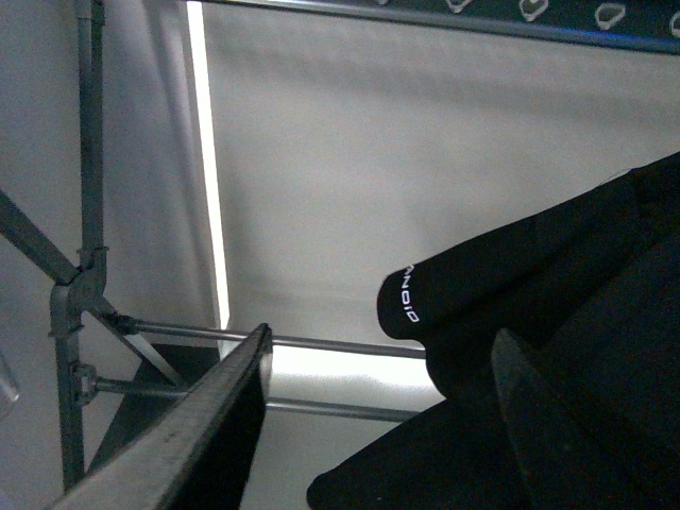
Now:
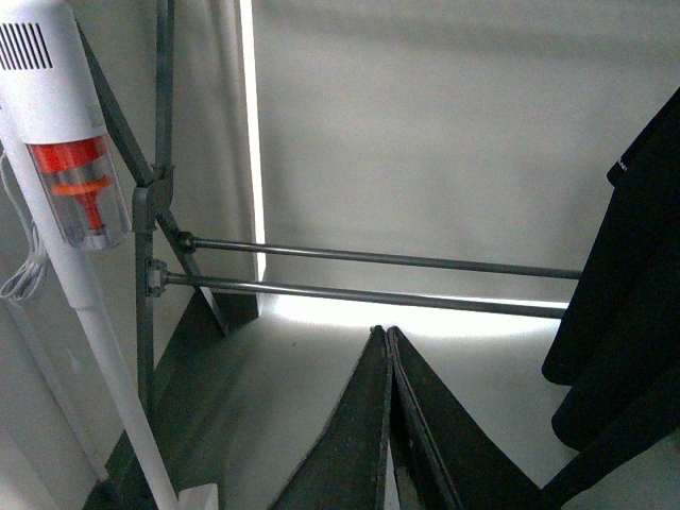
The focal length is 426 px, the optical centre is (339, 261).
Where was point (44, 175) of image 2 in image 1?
out of view
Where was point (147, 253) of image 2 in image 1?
[70, 359]
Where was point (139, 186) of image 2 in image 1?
[59, 284]
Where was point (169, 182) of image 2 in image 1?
[100, 268]
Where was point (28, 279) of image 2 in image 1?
out of view
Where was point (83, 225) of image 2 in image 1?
out of view
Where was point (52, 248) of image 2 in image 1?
out of view
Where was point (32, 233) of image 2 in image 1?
out of view
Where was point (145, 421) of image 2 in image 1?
out of view
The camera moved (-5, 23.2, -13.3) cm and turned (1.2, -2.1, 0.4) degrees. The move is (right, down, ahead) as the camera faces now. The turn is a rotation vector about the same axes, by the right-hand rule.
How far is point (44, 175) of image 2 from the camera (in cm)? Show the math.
Same point in image 1: out of view, so can't triangulate
Depth ≈ 56.0 cm
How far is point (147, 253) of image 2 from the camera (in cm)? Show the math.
Same point in image 1: (70, 359)
Lens distortion: small
With the camera's turn undone = (70, 359) rotated by (-1.2, 2.1, -0.4) degrees = (91, 368)
Shift in y = 368 - 253 = 115 px
Pixels from centre = 368 - 261 = 107 px
Depth = (focal length × move down - pixels from centre × move ahead) / shift = (426 × 23.2 - 107 × (-13.3)) / 115 = (9883.2 - (-1423.1)) / 115 = 11306.3 / 115 = 98.3 cm
